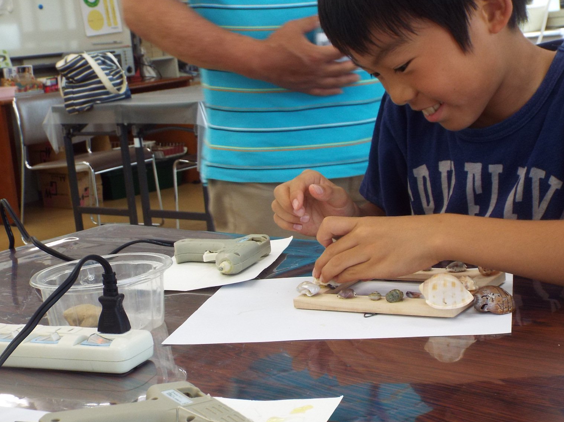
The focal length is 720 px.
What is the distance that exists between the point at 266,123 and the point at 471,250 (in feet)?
1.76

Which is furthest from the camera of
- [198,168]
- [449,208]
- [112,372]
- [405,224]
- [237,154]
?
[198,168]

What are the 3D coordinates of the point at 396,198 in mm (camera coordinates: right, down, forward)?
(180, -20, 1128)

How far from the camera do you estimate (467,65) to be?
82 centimetres

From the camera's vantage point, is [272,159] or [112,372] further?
[272,159]

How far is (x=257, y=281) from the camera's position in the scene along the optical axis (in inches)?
34.1

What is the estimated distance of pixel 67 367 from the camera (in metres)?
0.64

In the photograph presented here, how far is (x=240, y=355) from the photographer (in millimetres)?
637

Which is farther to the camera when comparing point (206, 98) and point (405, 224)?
point (206, 98)

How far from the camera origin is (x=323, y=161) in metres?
1.18

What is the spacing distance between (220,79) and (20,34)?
4.01m

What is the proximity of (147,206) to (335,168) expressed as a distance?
2439 mm

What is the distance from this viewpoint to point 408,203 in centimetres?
115

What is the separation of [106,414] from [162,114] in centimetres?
280

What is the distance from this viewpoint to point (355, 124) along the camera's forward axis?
119 centimetres

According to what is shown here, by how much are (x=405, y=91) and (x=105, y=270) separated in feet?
1.29

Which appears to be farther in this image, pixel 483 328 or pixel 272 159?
pixel 272 159

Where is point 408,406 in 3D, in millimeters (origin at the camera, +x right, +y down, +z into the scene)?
(90, 139, 505)

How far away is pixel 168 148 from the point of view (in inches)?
164

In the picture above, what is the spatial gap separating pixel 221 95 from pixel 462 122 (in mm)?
477

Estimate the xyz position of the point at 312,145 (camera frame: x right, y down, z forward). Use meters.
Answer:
(0.05, -0.11, 1.17)

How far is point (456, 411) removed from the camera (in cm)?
49

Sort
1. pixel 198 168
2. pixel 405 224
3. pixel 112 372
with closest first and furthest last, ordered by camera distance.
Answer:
1. pixel 112 372
2. pixel 405 224
3. pixel 198 168
